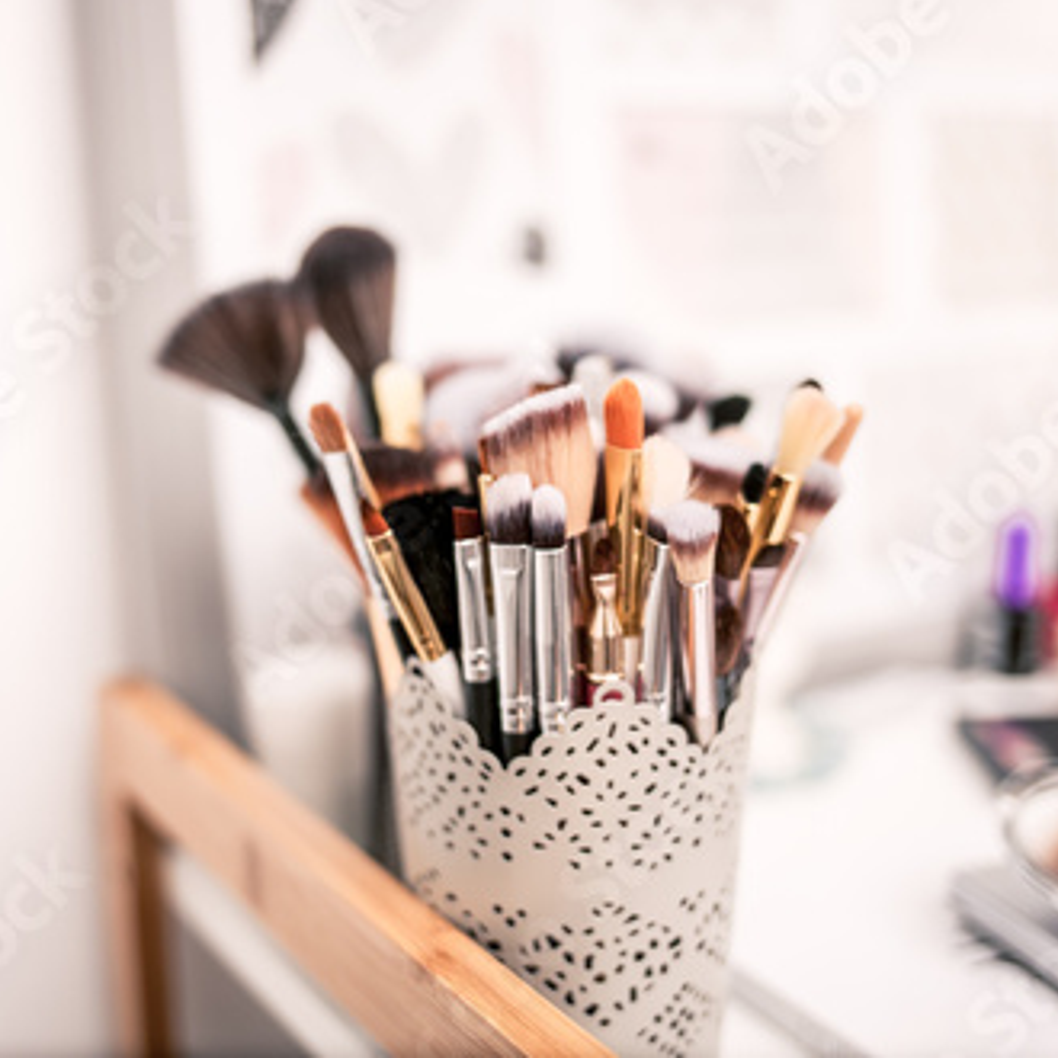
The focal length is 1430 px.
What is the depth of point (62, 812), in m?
0.51
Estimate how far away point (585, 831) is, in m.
0.32
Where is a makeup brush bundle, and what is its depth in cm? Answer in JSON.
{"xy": [549, 626], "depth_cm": 32.3}
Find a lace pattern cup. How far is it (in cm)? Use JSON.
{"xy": [585, 860], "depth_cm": 32.5}
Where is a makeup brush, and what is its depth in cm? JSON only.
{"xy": [511, 607], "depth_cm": 32.5}
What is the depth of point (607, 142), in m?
0.52
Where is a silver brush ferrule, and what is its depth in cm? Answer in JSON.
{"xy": [553, 639], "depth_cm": 32.4}
